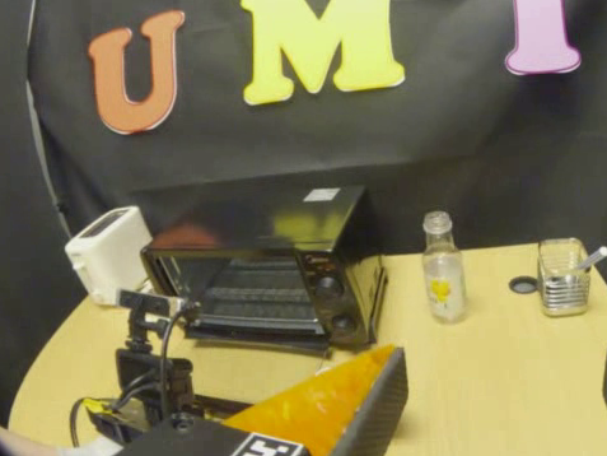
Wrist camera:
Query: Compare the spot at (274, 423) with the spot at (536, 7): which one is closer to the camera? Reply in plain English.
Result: Of the spot at (274, 423) and the spot at (536, 7), the one in front from the camera's view is the spot at (274, 423).
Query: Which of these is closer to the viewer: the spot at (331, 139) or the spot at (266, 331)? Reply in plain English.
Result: Of the spot at (331, 139) and the spot at (266, 331), the camera is closer to the spot at (266, 331).
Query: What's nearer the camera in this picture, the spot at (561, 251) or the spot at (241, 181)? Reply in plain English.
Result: For the spot at (561, 251) versus the spot at (241, 181), closer to the camera is the spot at (561, 251).
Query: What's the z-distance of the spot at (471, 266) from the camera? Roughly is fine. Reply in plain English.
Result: From the look of it, the spot at (471, 266) is 28 in from the camera.
